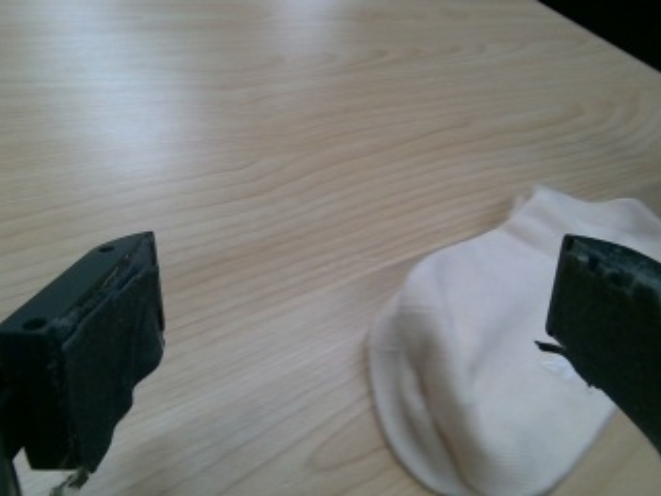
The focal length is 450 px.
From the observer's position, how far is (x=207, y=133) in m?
0.220

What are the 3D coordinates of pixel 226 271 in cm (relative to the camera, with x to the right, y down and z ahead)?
(-3.9, 0.9, 16.7)

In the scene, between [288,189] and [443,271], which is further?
[288,189]

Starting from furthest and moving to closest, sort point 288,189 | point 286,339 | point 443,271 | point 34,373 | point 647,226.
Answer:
point 647,226 → point 288,189 → point 443,271 → point 286,339 → point 34,373

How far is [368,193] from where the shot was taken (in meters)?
0.222

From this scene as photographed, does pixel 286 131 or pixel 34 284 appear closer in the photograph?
pixel 34 284

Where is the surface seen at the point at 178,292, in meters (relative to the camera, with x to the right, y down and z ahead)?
(-0.054, 0.016, 0.156)

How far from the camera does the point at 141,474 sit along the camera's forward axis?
116 millimetres

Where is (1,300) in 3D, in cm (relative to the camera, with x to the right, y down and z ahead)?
(-10.4, 1.7, 13.6)

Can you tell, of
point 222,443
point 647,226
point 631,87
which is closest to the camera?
point 222,443

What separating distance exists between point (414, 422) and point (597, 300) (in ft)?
0.266

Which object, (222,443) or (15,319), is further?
(222,443)

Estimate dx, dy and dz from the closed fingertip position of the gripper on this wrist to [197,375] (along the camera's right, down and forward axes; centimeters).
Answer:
(-4.6, 3.2, 2.5)

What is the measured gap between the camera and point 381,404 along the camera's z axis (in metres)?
0.148

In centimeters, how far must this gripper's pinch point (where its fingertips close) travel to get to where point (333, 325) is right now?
5.5

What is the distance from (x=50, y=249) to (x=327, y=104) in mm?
172

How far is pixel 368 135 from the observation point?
0.256 metres

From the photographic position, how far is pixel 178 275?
0.527 feet

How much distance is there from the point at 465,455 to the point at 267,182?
13.6 centimetres

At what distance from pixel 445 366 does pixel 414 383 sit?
14mm

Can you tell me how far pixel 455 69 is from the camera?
1.160 feet

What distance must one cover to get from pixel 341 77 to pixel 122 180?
0.168m

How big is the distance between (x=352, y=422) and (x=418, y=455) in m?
0.022

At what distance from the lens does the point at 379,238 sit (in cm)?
20.2

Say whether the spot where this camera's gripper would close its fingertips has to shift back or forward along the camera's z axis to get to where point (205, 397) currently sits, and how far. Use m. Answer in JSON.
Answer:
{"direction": "forward", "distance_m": 0.020}

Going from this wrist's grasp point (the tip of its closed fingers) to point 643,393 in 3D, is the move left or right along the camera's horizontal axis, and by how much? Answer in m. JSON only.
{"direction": "right", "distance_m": 0.047}

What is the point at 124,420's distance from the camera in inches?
4.86
